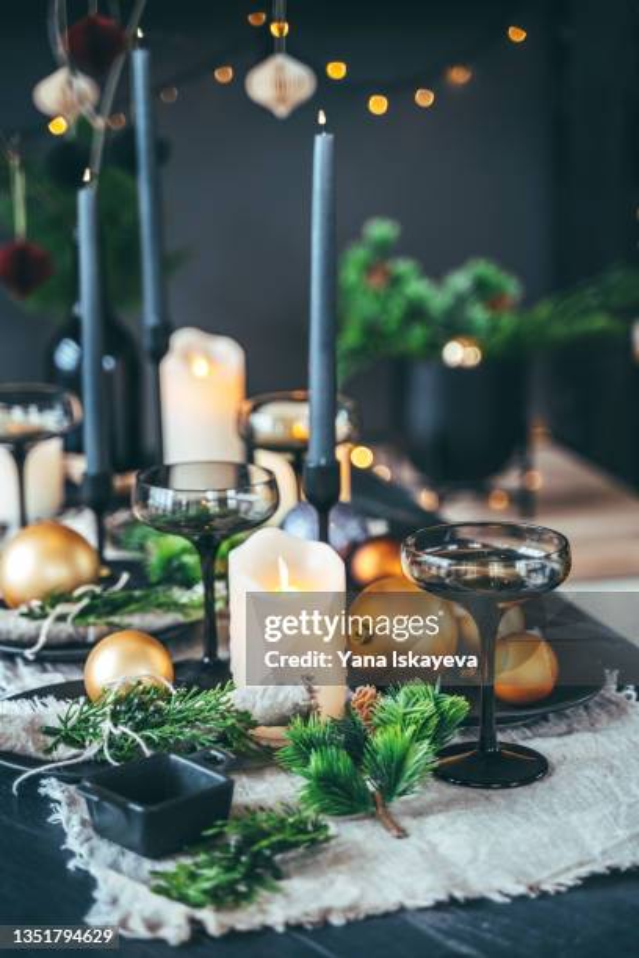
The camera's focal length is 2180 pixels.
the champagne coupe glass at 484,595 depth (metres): 1.26
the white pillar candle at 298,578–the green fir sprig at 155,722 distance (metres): 0.14
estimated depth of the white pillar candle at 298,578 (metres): 1.36
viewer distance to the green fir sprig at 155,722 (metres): 1.29
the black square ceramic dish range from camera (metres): 1.22
